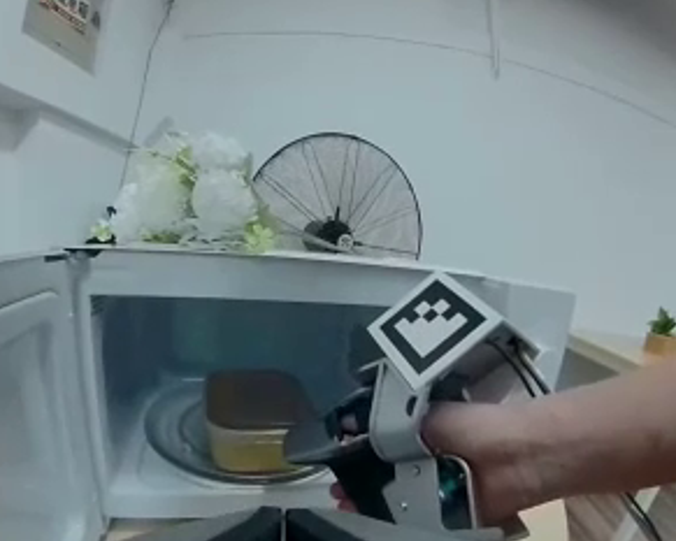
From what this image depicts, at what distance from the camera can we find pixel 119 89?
4.456 ft

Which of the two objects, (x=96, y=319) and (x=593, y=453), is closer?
(x=593, y=453)

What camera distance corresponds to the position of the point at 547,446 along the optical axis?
6.18 inches

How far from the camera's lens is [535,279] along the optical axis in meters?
1.895

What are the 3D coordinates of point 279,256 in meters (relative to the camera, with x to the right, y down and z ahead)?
(-0.042, -0.011, 0.254)

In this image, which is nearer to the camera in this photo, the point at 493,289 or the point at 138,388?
the point at 493,289

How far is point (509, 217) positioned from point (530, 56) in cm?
93.1

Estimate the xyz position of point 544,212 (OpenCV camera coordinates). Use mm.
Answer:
(1135, -345, 1872)

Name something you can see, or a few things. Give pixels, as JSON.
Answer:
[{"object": "container", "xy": [256, 421]}]

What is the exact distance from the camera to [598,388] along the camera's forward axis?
0.533 ft

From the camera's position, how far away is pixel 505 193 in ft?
6.059

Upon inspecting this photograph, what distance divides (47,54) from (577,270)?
8.630 feet

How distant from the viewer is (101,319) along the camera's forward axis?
23.7 centimetres

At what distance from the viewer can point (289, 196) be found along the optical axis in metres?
1.252

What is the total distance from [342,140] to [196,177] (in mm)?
1117

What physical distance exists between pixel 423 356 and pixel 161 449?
0.288m

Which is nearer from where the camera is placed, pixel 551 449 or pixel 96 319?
pixel 551 449

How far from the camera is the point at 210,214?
244 millimetres
